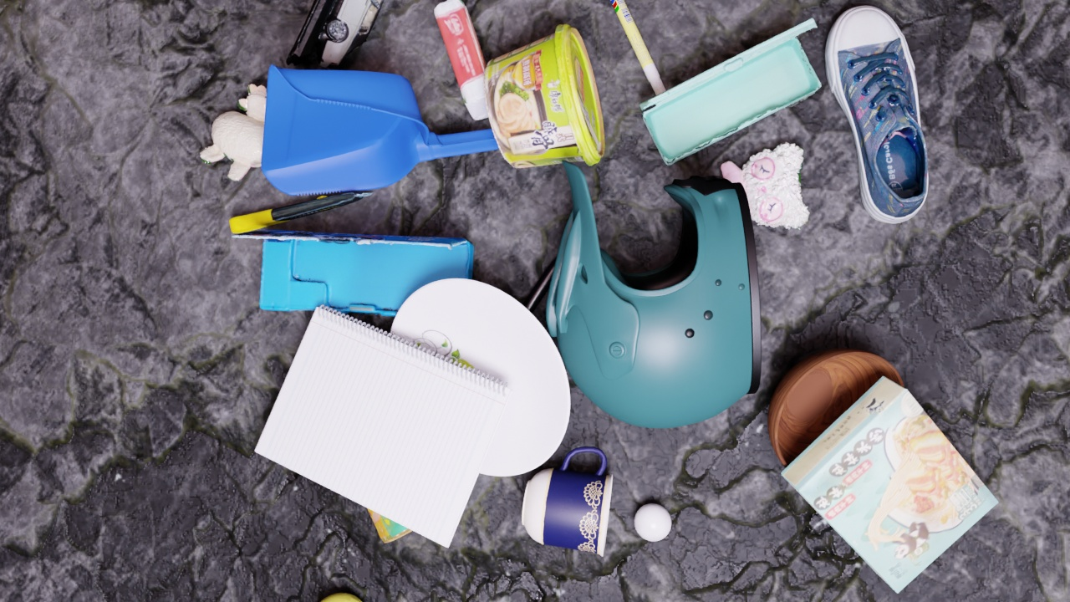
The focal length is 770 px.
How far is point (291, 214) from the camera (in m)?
0.886
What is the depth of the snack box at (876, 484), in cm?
78.0
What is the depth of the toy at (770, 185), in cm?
83.5
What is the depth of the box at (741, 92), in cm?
81.2
